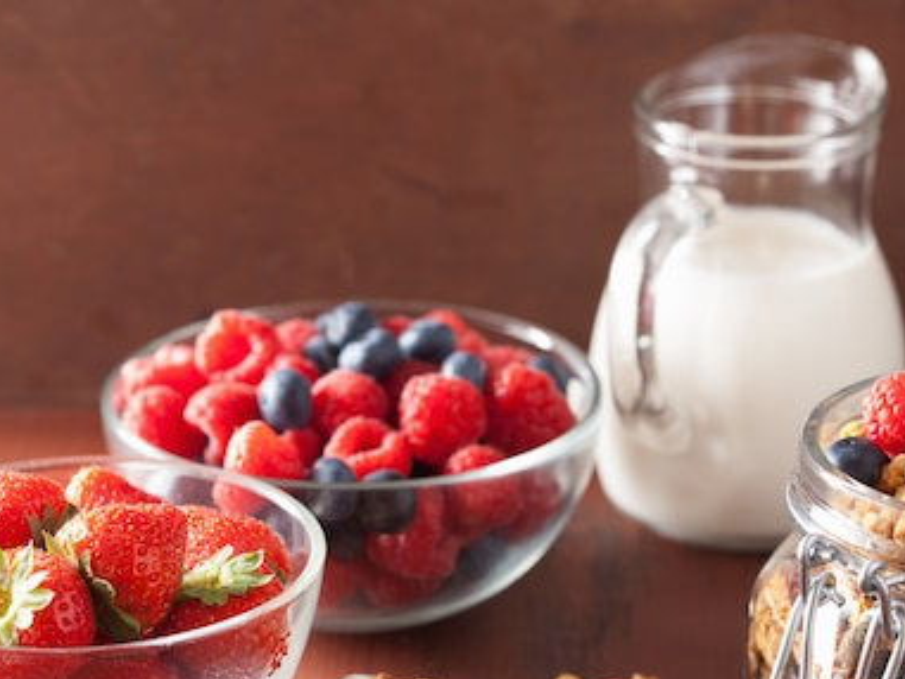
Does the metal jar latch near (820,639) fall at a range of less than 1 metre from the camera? Yes
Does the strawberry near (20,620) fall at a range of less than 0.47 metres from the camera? No
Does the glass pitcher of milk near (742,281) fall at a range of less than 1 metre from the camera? Yes
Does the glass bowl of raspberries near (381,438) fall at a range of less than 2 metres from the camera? Yes
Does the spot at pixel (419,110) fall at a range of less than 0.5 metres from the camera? No
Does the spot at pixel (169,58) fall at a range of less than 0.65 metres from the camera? No
